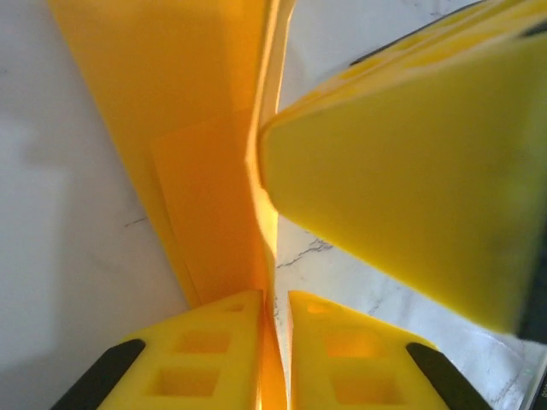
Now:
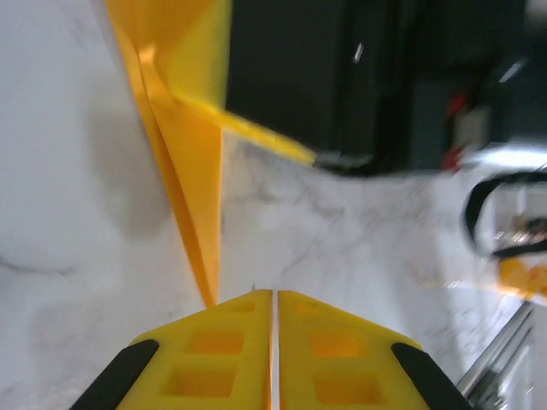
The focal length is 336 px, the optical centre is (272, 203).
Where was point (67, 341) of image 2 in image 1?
out of view
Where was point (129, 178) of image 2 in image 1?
[123, 302]
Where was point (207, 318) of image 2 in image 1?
on the gripper
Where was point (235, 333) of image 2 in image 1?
on the gripper
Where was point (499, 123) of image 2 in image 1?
moved
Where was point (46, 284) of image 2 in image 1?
out of view
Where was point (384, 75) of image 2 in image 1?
out of view
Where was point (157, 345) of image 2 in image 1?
on the gripper
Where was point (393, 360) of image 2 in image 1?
on the gripper
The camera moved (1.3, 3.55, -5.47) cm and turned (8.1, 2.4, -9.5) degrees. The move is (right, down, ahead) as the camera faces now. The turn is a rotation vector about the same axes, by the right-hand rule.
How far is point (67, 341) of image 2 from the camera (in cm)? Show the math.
Match in image 1: out of view, so can't triangulate
Depth ≈ 11.2 cm
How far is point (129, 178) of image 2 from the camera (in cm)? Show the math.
Match in image 1: (123, 302)
Lens distortion: small
With the camera's turn undone = (123, 302) rotated by (-8.1, -2.4, 9.5) degrees = (78, 329)
Parallax in y = 329 − 178 = 151 px
Pixels from centre = 329 − 203 = 126 px
Depth = (focal length × move down − pixels from centre × move ahead) ÷ parallax = (336 × 3.55 − 126 × (-5.47)) ÷ 151 = (1192.8 − (-689.22)) ÷ 151 = 1882.02 ÷ 151 = 12.5 cm
